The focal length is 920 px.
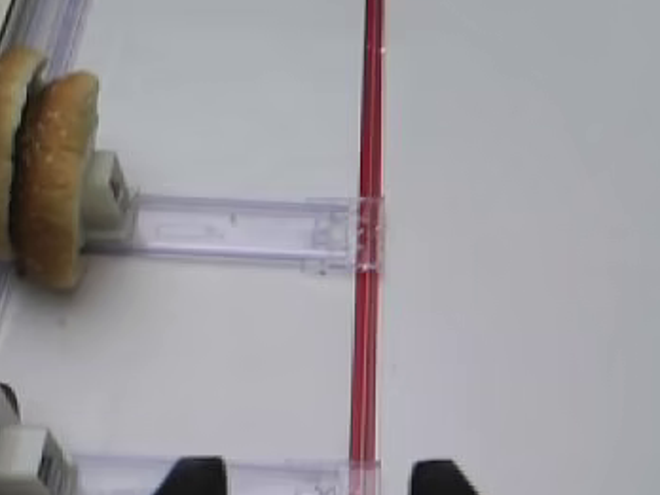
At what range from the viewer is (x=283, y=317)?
1.321ft

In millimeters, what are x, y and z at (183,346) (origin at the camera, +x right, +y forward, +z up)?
(-63, 393, -42)

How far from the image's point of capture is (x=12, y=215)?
360 mm

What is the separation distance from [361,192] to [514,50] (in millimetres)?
130

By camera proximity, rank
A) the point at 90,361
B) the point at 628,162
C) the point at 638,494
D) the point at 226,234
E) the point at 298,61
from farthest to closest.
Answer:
the point at 298,61 > the point at 628,162 > the point at 226,234 > the point at 90,361 > the point at 638,494

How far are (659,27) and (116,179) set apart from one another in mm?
308

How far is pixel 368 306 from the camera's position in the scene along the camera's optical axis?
1.335ft

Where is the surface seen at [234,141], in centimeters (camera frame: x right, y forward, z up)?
(-4.8, 46.0, 5.3)

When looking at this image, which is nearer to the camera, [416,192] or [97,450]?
[97,450]

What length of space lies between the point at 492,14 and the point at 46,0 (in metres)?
0.246

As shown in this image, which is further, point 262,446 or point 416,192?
point 416,192

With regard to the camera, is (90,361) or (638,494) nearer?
(638,494)

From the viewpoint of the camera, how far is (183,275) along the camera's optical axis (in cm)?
41.4

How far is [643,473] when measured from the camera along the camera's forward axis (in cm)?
36.5

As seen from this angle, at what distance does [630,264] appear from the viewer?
1.387ft

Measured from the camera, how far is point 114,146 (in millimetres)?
457

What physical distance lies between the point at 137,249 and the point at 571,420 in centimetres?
20.4

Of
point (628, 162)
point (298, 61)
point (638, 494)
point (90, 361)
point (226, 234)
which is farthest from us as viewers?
point (298, 61)

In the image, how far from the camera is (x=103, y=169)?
1.280 ft

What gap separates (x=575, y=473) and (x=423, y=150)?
174 millimetres

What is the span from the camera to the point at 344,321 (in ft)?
1.319

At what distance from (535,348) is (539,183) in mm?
92

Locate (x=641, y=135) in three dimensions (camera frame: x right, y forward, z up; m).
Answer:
(0.156, 0.469, 0.056)
